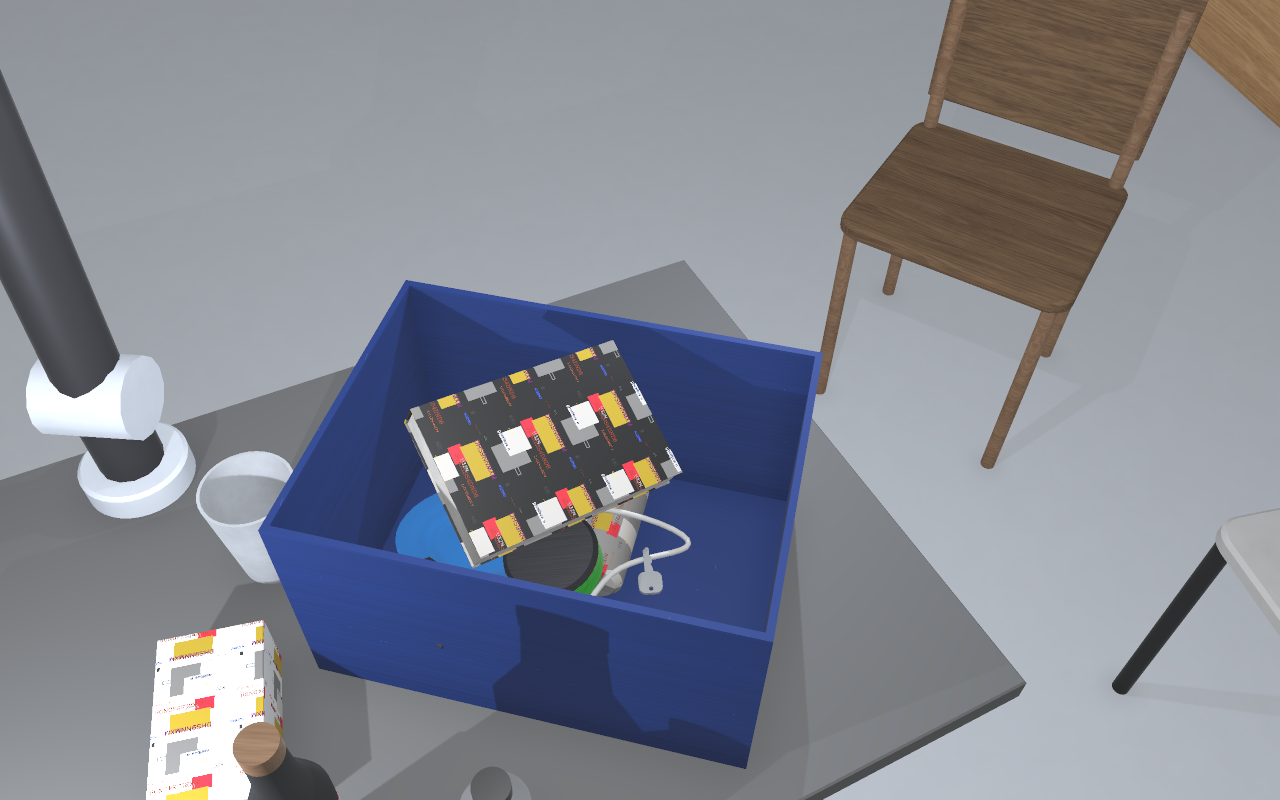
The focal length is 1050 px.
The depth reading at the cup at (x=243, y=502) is 3 feet.
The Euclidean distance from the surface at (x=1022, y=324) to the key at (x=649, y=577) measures 6 feet.
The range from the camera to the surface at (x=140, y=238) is 9 feet.
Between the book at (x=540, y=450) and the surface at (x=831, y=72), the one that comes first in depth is the book at (x=540, y=450).
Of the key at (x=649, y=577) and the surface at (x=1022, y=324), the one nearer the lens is the key at (x=649, y=577).
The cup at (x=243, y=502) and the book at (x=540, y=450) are 1 foot apart.
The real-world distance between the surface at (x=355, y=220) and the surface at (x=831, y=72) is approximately 5 feet.
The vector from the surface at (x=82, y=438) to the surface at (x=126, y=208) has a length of 6 feet.
